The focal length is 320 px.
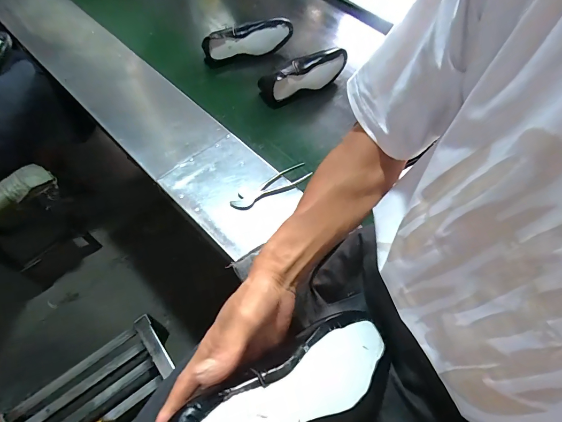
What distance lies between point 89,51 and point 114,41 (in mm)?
89

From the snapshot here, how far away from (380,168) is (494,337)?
0.692ft

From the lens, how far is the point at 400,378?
0.38 m

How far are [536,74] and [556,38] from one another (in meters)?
0.02

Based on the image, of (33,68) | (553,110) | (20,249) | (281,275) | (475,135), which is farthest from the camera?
(20,249)

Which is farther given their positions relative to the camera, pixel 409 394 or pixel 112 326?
pixel 112 326

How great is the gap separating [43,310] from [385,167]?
4.644 feet

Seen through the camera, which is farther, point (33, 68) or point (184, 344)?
point (184, 344)

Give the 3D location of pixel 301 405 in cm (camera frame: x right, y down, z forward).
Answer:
(1.9, 17.6, 29.3)

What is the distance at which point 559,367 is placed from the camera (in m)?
0.21

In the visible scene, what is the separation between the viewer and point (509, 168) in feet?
0.73

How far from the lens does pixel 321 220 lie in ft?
1.22

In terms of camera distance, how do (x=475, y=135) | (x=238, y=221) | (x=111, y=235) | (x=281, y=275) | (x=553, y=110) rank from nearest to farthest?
(x=553, y=110) < (x=475, y=135) < (x=281, y=275) < (x=238, y=221) < (x=111, y=235)

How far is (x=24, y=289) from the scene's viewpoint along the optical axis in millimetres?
1270

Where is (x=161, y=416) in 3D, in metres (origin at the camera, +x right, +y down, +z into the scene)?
(-0.107, 0.183, 0.287)

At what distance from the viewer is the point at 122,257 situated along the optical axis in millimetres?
1380

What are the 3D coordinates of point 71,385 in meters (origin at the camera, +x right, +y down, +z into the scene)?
(-0.593, 0.494, 0.909)

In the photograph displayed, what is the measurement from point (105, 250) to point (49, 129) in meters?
0.53

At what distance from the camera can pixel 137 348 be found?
96.4cm

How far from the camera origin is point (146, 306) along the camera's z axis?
4.367 ft

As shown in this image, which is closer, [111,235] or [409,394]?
[409,394]

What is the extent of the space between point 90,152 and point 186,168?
677 millimetres

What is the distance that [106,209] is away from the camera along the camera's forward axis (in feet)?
4.46
